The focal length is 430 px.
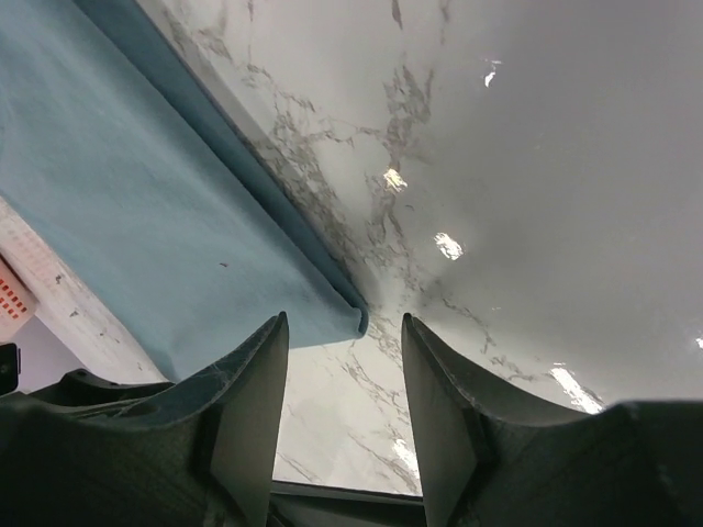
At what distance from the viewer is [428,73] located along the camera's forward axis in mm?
101

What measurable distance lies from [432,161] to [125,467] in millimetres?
96

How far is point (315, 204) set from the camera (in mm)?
151

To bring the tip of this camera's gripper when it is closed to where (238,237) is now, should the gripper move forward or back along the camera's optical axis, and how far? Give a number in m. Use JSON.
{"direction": "forward", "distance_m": 0.025}

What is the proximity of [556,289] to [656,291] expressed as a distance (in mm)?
22

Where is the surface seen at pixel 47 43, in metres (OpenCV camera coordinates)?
(-0.113, -0.083, 0.160)

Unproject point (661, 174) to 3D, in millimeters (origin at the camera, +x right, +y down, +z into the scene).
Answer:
(63, -18, 86)

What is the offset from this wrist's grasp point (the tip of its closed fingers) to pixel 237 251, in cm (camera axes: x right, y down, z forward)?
(-4.6, -2.6, 3.4)

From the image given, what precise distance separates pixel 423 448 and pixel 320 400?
5.82 inches

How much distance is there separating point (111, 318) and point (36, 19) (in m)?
0.333

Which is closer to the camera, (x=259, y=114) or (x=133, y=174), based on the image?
(x=259, y=114)

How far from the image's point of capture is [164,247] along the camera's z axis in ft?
0.722

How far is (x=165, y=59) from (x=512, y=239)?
0.130 m

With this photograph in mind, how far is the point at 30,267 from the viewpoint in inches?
20.40

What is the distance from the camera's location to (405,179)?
12.3 cm

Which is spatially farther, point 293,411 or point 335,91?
point 293,411

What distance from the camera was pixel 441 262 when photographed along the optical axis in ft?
0.438

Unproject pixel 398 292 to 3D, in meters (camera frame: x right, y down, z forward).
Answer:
(0.017, 0.010, 0.153)

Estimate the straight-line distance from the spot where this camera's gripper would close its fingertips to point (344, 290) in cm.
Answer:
2.0

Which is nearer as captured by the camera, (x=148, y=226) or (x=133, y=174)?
(x=133, y=174)

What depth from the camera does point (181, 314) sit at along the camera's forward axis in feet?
0.866

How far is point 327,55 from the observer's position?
0.113 meters

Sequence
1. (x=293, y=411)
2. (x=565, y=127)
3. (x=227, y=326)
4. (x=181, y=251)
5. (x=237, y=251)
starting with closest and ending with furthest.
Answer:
1. (x=565, y=127)
2. (x=237, y=251)
3. (x=181, y=251)
4. (x=227, y=326)
5. (x=293, y=411)

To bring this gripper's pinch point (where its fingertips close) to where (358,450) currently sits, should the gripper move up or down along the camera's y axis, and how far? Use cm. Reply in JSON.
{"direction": "down", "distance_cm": 9.2}

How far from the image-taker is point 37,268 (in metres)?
0.497

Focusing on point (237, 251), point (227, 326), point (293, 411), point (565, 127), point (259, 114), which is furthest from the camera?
point (293, 411)
